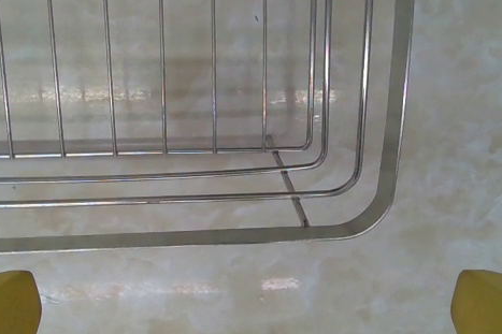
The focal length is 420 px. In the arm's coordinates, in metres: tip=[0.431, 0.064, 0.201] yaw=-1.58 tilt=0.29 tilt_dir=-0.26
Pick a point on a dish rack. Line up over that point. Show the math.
Dish rack: pixel (245, 160)
Spot straight below the gripper: (222, 138)
Error right in the picture ≈ 0.016 m
Error up in the picture ≈ -0.015 m
Picture right, in the arm's axes = (cos(yaw), sin(yaw)) = (cos(-1.58), sin(-1.58)) = (-0.009, -1.000)
Picture up, in the arm's axes = (-sin(yaw), cos(yaw)) = (1.000, -0.009)
Move = error right * picture right + error up * picture up = 0.016 * (-0.009, -1.000) + (-0.015) * (1.000, -0.009) = (-0.015, -0.016) m
Target = tip + move = (0.431, 0.064) + (-0.015, -0.016) = (0.416, 0.048) m
Length of the move = sqrt((-0.015)^2 + (-0.016)^2) = 0.022 m
Lined up already (within 0.02 m)? 0.022 >= 0.02, so no
